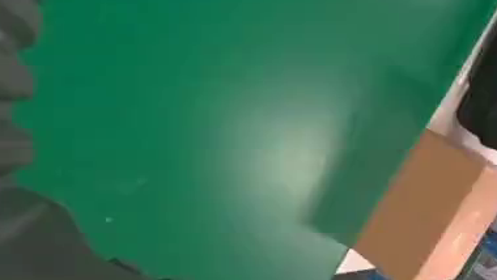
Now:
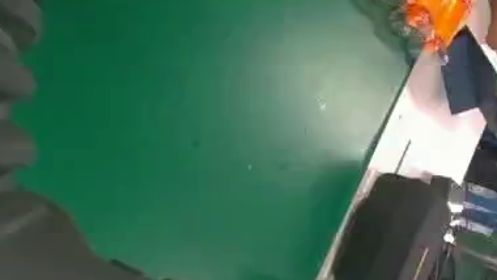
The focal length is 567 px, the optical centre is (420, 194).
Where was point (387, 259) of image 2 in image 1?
out of view
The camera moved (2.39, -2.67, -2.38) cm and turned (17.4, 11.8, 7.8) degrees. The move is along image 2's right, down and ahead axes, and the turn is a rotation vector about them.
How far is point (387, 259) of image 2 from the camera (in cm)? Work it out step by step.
In image 1: out of view, so can't triangulate
Depth by eye ≈ 85.6 cm
